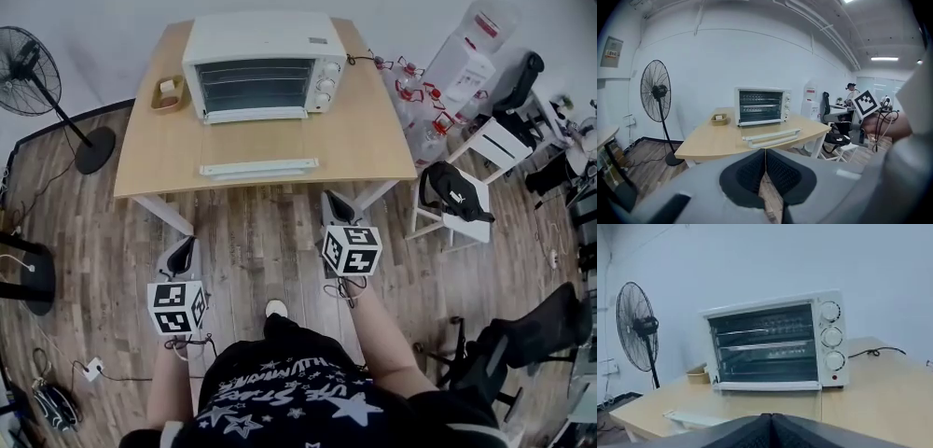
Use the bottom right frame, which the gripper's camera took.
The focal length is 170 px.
[request] The white toaster oven seen at <775, 341> less wide than 5 inches?
[reply] No.
[request] What's the distance to the white toaster oven seen at <775, 341> from the camera position?
[reply] About 19.2 inches.
